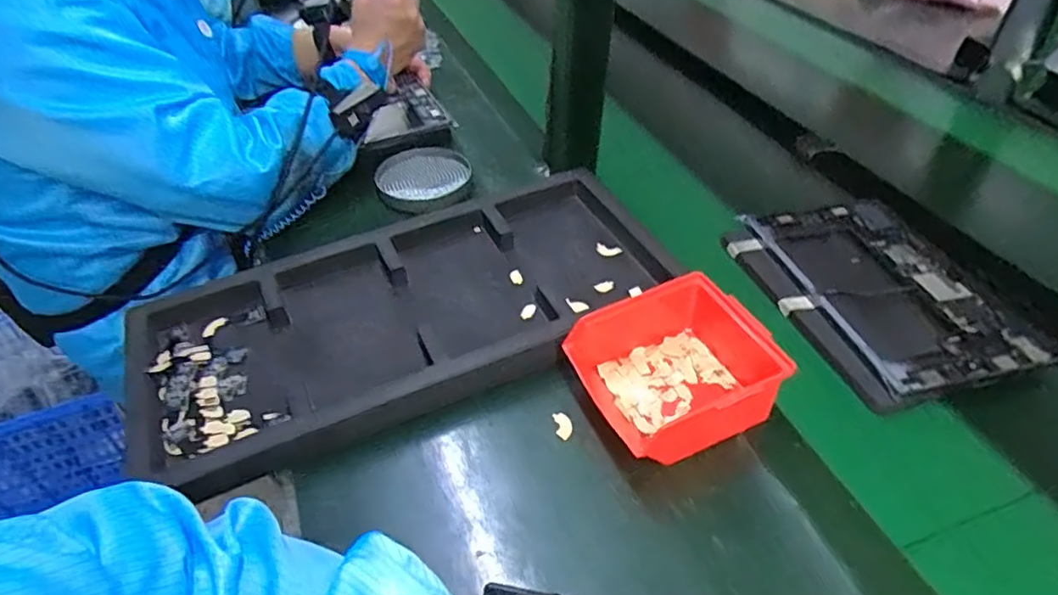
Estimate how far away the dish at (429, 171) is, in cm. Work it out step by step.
Edges: (374, 177), (472, 171)
Actual size ≈ 12.6 cm
Size in the image = √((472 - 374)² + (177 - 171)²) = 98 px
Focal length ≈ 610 px
Depth = focal length · actual size / size in the image = 610 · 12.6 / 98 = 78.4 cm
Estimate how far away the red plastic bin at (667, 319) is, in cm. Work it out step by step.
Edges: (595, 406), (764, 326)
Actual size ≈ 15.1 cm
Size in the image = √((764 - 595)² + (406 - 326)²) = 187 px
Depth = focal length · actual size / size in the image = 610 · 15.1 / 187 = 49.3 cm
